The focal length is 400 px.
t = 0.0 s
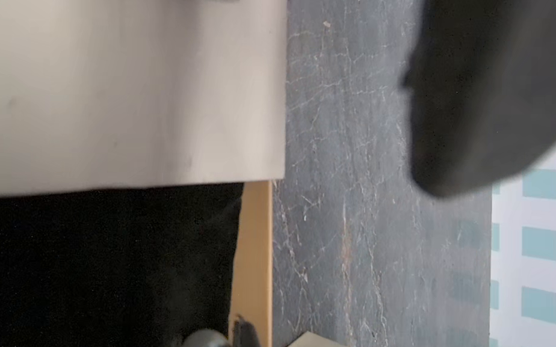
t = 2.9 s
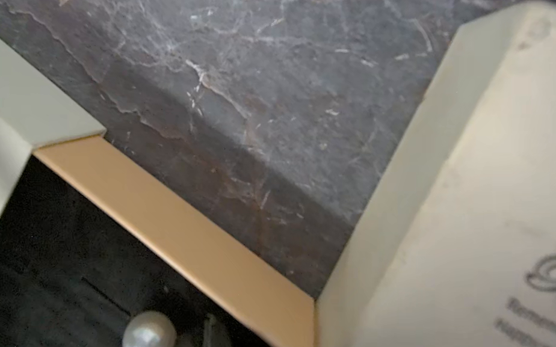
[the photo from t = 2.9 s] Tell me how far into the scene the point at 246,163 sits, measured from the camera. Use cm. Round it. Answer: 12 centimetres
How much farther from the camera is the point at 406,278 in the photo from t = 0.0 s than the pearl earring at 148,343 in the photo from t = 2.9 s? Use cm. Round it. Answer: 20 centimetres
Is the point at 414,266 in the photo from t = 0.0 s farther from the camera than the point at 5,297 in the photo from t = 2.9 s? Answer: yes
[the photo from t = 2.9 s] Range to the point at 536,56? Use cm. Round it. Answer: 7 centimetres
